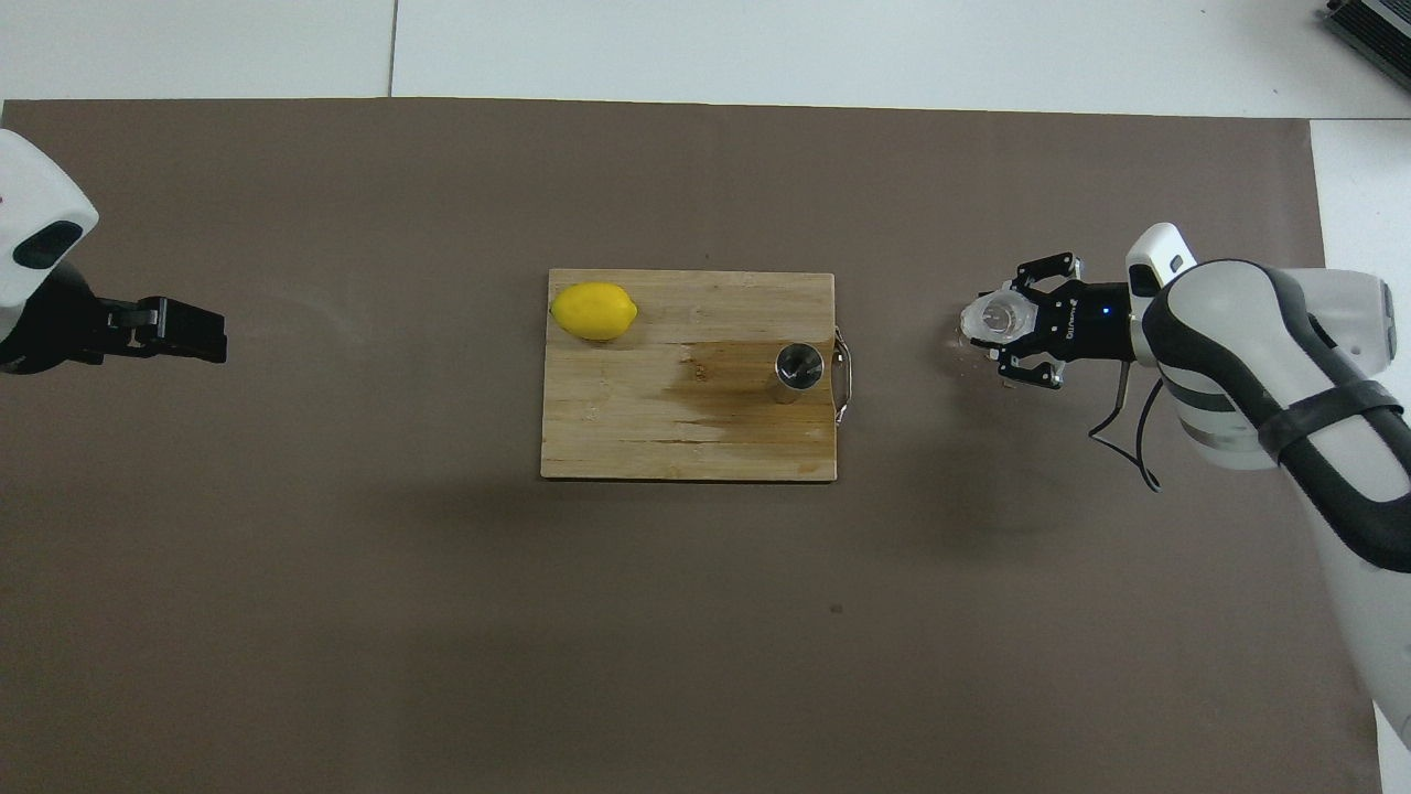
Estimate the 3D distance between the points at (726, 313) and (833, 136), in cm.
26.4
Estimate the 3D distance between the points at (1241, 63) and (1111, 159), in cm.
21.6
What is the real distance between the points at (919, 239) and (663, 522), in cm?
45.8
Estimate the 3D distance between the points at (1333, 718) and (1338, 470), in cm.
61.4
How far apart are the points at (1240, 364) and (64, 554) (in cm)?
114.9
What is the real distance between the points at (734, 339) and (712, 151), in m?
0.241
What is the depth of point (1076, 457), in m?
0.882
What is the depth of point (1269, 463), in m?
0.580
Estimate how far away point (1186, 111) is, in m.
0.939
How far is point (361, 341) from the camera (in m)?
0.886
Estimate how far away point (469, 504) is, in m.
0.858
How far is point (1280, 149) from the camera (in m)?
0.933
